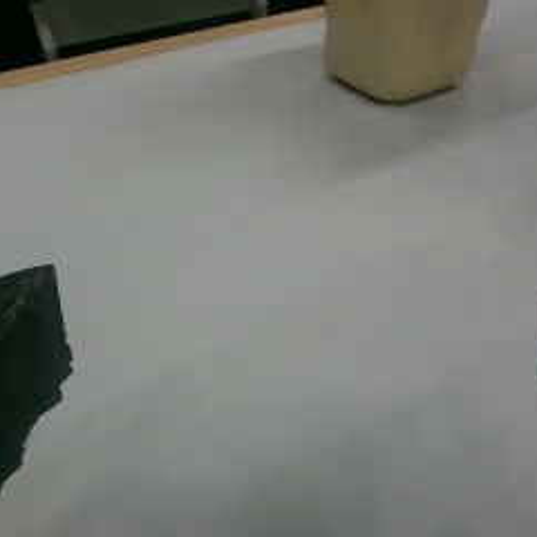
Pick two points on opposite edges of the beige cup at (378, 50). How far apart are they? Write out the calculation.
Actual span ≈ 9.7 cm
Edge pixels: (325, 50), (475, 50)
Apparent span = 475 - 325 = 150 px
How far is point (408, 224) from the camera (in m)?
0.227
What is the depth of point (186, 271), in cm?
20.8
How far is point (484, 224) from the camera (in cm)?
22.6
